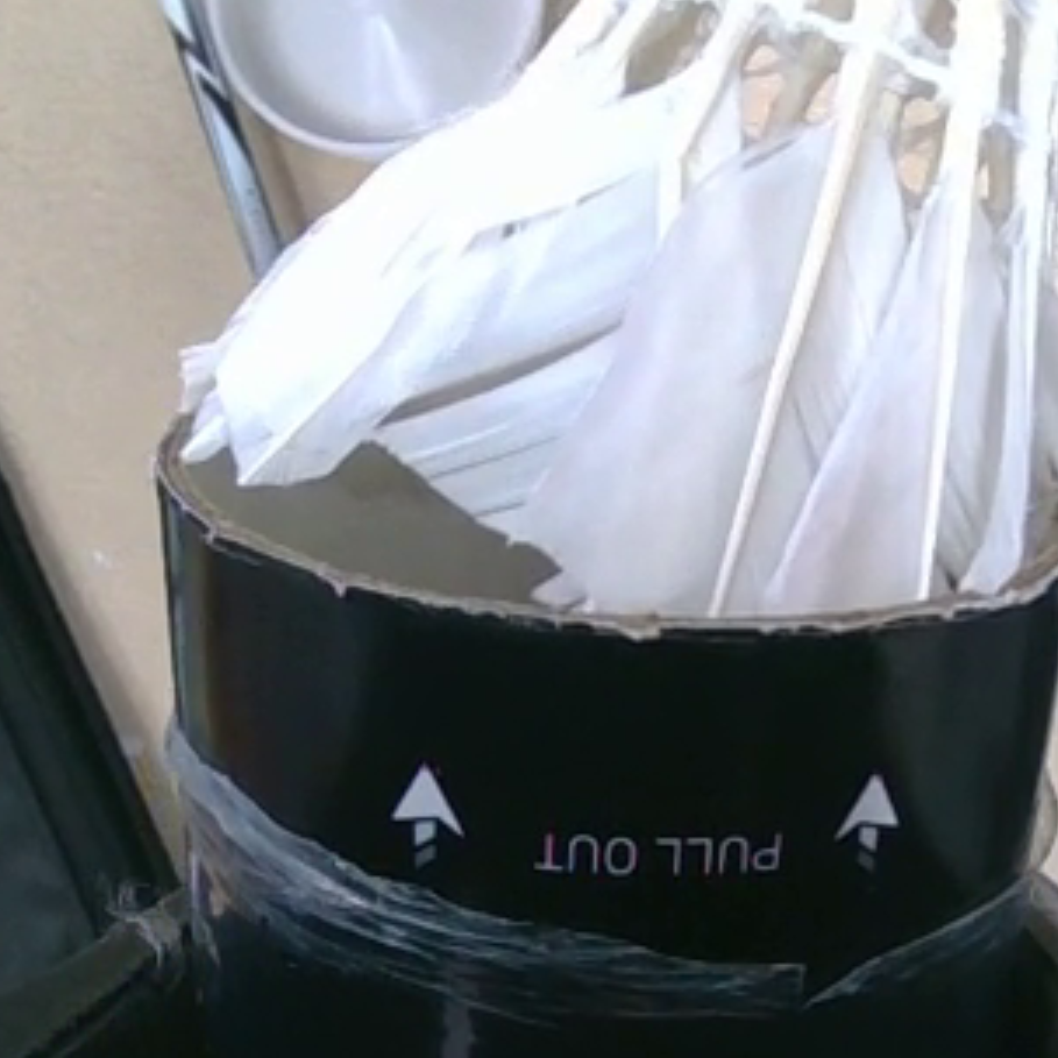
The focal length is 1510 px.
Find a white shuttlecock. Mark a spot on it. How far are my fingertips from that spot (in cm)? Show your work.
Where the fingertips would meet: at (645, 900), depth: about 14.8 cm
White shuttlecock: at (675, 309), depth: about 8.7 cm
Ahead = object depth - fingertip depth = 8.7 - 14.8 = -6.1 cm
Right of the fingertips: about 0.5 cm
Down from the fingertips: about -4.5 cm
Straight-line distance = sqrt(ahead^2 + right^2 + down^2) = sqrt((-6.1)^2 + 0.5^2 + (-4.5)^2) = 7.6 cm
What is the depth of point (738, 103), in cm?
9.0
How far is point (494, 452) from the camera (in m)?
0.088
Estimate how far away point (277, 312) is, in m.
0.093
